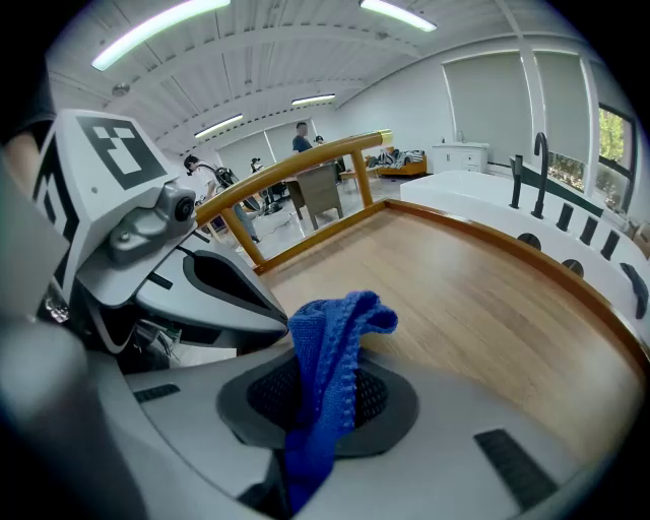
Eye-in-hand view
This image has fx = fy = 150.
Tell me how much more distant the spot at (358, 151) is than the spot at (198, 317).
About 15.2cm.
Tell me the distance from the viewpoint to the spot at (423, 272).
About 14.1cm.
Report the depth value at the spot at (380, 159).
About 346.3cm.
Determine whether the spot at (262, 183) is positioned farther from the camera than the spot at (381, 212). Answer yes or no.
No.
I want to know how far the spot at (375, 290) is from the camera.
About 14.8cm.
